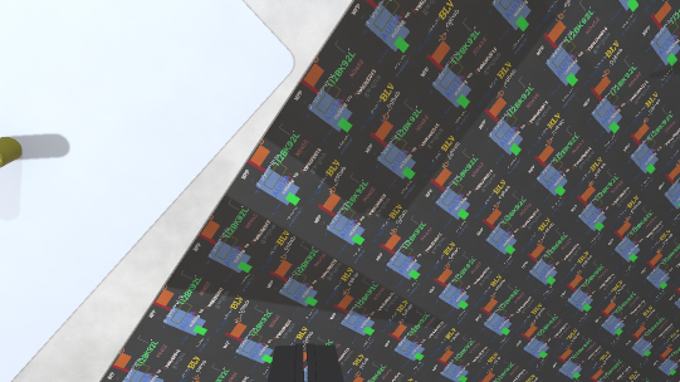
Q: Give me the side offset to pixel (132, 243), measured from the fingertips. Say it as you would aloud.
A: seventeen centimetres to the left
Q: how far should the hand go to the side and up or down to be in front of pixel (147, 28)
Say it as you would aloud.
A: thirteen centimetres to the left; fourteen centimetres up
Q: Does the TCP fall short of pixel (132, 243) after 60 centimetres along its heading?
A: no
